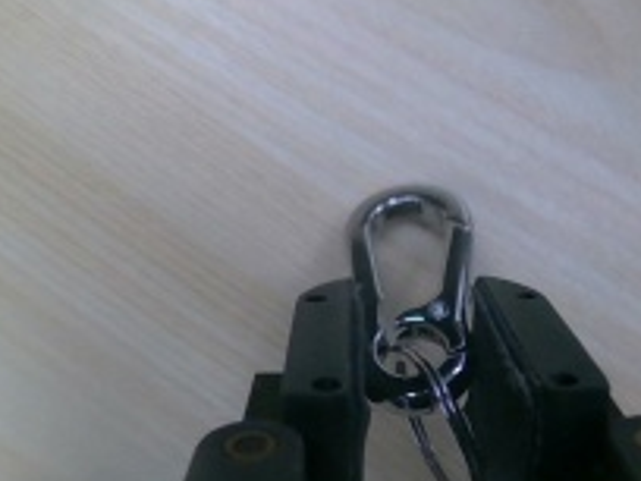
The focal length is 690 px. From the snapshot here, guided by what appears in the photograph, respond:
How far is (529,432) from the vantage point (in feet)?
0.244

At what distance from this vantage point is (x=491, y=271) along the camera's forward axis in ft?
0.437

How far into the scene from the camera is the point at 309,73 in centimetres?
13.8

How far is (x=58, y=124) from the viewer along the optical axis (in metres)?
0.143

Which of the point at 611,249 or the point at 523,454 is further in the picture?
the point at 611,249

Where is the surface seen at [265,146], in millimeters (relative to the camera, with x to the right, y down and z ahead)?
(-11, -19, 139)

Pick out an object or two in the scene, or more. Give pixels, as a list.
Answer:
- split rings (428, 375)
- silver carabiner keyring (413, 253)

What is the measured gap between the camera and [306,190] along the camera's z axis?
138mm

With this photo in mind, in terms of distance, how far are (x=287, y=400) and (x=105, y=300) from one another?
0.077m

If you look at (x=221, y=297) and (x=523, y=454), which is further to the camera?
(x=221, y=297)

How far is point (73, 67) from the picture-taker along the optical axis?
14.3 centimetres

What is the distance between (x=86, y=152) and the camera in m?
0.142

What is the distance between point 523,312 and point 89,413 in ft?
0.309

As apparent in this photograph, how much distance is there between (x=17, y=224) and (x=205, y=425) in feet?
0.185

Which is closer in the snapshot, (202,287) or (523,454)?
(523,454)

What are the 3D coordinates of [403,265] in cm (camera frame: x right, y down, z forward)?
(1.6, 0.5, 12.6)

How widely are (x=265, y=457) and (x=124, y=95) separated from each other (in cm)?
9.5

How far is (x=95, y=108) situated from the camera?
14.2 centimetres
